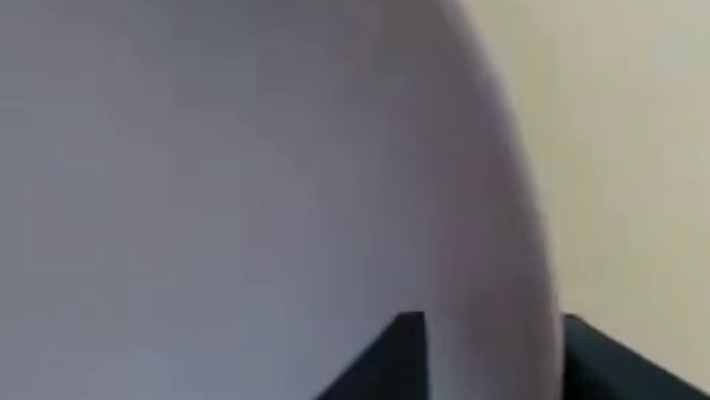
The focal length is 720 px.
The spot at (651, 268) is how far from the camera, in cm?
64.9cm.
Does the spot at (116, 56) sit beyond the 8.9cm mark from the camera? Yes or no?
yes
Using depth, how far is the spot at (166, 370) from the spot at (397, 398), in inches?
Approximately 4.1in.
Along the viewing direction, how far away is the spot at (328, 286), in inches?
Somewhere near 5.5in.
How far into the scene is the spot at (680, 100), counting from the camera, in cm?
82.8cm.
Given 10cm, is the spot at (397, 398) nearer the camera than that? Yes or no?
yes
